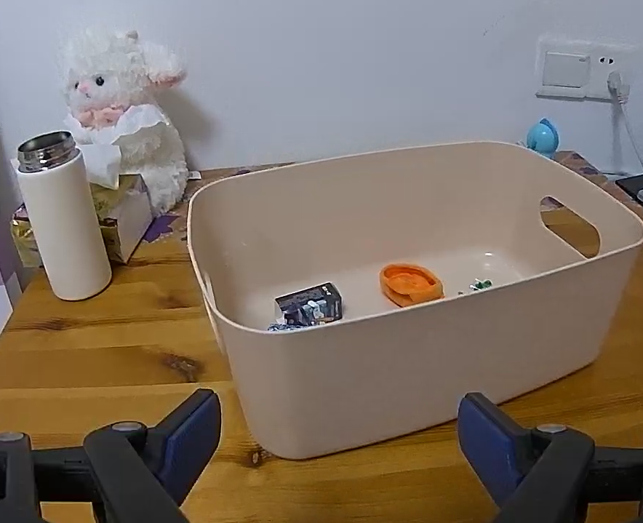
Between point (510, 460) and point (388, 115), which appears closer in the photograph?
point (510, 460)

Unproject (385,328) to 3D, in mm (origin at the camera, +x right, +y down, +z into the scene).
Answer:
(31, 33, 262)

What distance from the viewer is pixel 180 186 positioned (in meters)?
0.646

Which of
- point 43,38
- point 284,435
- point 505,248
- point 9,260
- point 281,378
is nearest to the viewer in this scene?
point 281,378

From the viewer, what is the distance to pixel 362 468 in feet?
1.036

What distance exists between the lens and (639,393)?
13.59 inches

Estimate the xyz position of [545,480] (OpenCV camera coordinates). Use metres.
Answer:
(0.036, 0.035, 0.077)

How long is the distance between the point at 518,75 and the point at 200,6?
44.8cm

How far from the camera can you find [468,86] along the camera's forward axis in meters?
0.713

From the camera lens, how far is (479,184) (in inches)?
18.75

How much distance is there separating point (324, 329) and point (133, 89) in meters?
0.450

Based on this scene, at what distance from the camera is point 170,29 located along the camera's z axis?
632 millimetres

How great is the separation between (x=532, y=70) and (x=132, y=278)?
0.603 m

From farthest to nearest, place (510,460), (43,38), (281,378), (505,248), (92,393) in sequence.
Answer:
(43,38) → (505,248) → (92,393) → (281,378) → (510,460)

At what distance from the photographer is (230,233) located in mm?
426

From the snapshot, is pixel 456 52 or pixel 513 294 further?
pixel 456 52

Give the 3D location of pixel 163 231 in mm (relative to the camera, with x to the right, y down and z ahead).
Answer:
(-178, -34, 592)

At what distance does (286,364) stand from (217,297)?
0.493ft

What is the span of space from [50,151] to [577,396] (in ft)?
1.527

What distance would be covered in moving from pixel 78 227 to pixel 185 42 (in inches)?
12.47

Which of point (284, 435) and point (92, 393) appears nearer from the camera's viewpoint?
point (284, 435)

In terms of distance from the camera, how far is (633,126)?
76.2cm

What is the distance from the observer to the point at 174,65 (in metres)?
0.580
